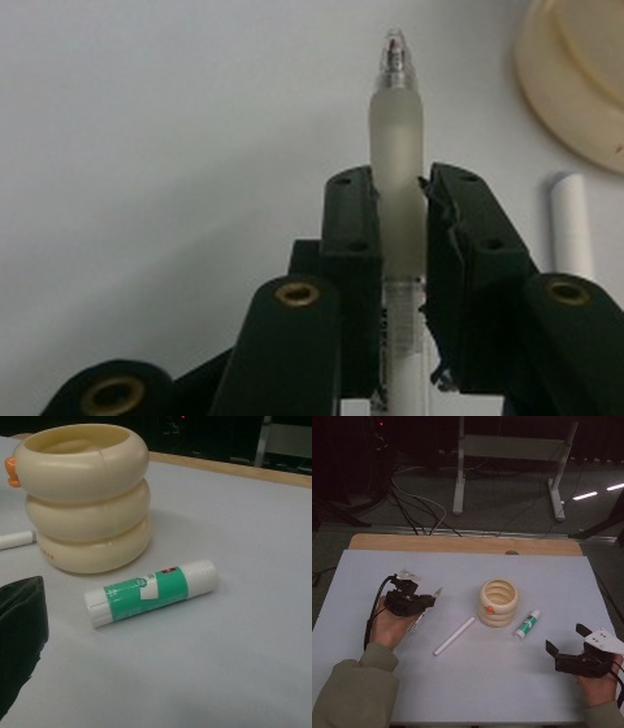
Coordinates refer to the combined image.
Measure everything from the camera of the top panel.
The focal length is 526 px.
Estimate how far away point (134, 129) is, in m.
0.186
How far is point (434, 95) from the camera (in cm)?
22.3
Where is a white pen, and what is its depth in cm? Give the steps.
Pixel: (569, 223)
Endpoints: (549, 228), (587, 225)
Apparent size = sqrt((587 - 549)^2 + (228 - 225)^2) = 38 px
Physical size: about 1.4 cm
Distance from the camera = focal length * physical size / apparent size = 526 * 1.4 / 38 = 19.4 cm
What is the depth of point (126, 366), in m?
0.062
